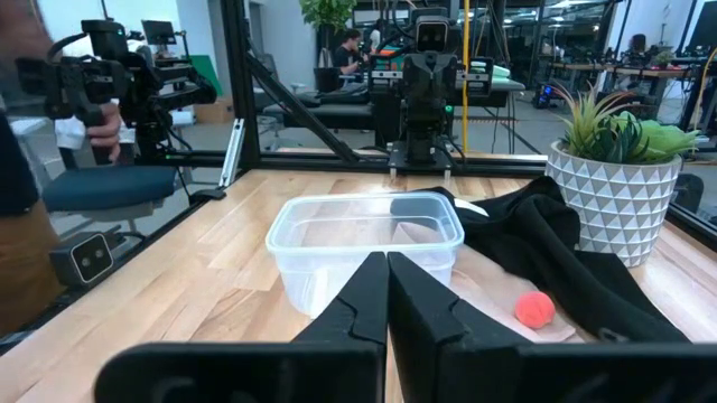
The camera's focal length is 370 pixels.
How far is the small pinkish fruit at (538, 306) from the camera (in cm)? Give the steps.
Physical size ≈ 3.4 cm
Edge pixels: (518, 319), (550, 300)
Apparent size = √((550 − 518)² + (319 − 300)²) = 37 px
Distance = focal length × physical size ÷ apparent size = 370 × 3.4 ÷ 37 = 34.0 cm
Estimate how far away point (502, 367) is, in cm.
4.2
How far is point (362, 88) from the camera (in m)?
1.288
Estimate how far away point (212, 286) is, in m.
0.397
